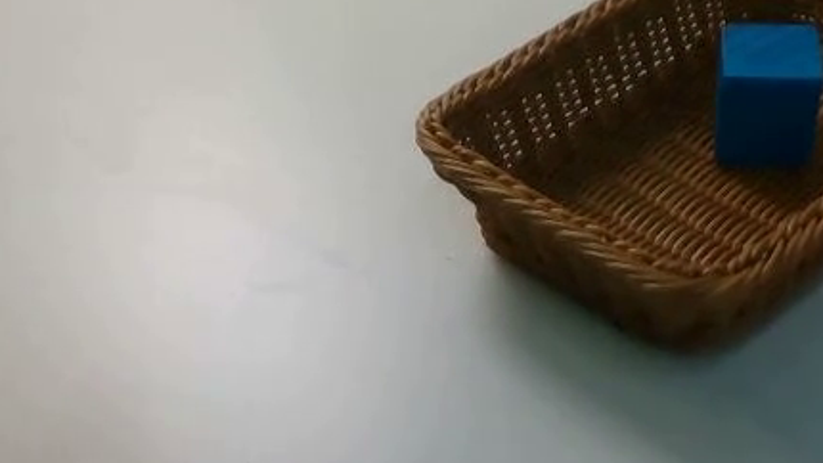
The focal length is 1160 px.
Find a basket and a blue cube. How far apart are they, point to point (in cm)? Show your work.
Basket: pixel (577, 142), depth: about 63.7 cm
Blue cube: pixel (768, 94), depth: about 59.5 cm
Gap in the image plane: about 9.8 cm
Depth gap = 63.7 - 59.5 = 4.2 cm
Distance = sqrt(gap in the image plane^2 + depth gap^2) = sqrt(9.8^2 + 4.2^2) = 10.7 cm
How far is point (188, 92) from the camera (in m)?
0.70
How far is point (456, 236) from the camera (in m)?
0.61
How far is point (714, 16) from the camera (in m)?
0.69
